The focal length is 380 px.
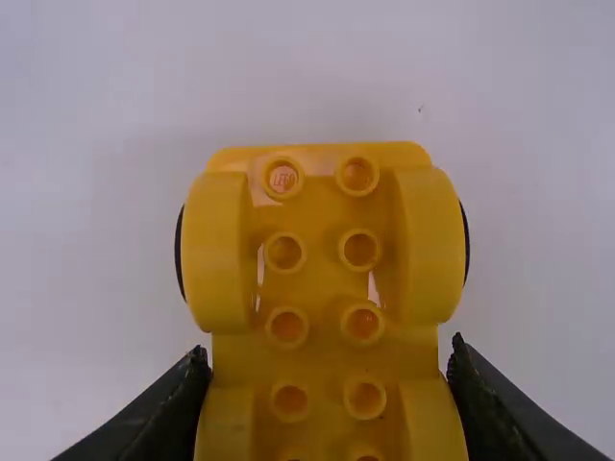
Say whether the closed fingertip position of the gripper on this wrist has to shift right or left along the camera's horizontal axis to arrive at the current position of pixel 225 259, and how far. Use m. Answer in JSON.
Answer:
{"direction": "left", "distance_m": 0.019}

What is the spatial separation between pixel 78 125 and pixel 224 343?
0.364ft

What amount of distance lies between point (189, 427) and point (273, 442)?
19mm

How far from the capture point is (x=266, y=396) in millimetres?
86

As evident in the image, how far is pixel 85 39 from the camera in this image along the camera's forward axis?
13.3cm

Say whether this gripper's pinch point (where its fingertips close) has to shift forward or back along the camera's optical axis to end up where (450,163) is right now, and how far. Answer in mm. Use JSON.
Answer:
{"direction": "forward", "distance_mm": 39}

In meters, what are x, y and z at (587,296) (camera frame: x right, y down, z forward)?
(0.104, 0.024, 0.142)

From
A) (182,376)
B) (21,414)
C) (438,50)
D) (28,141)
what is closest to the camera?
(182,376)

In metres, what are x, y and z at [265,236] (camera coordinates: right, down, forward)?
(-0.011, 0.001, 0.085)

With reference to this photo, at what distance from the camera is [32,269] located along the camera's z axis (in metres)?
0.159

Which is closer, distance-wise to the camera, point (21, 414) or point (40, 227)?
point (40, 227)

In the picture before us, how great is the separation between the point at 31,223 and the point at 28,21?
0.076 meters

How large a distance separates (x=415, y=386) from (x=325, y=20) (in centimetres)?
11.5

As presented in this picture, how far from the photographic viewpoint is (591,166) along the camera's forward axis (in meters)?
0.129

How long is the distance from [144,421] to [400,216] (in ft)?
0.199

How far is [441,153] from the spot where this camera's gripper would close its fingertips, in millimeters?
86

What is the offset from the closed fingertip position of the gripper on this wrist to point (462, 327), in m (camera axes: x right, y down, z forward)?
(0.058, 0.003, 0.054)

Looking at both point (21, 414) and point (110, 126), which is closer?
point (110, 126)

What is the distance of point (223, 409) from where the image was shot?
0.266ft

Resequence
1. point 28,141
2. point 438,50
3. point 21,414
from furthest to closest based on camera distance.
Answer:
point 21,414, point 28,141, point 438,50

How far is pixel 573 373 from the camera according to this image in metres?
0.150

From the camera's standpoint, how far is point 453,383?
3.46 inches

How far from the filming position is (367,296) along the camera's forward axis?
0.086 meters

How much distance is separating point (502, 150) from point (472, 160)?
0.011 m

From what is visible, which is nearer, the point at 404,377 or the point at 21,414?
the point at 404,377

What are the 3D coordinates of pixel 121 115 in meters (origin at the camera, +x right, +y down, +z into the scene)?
(-0.072, -0.044, 0.139)

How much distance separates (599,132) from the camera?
0.126 m
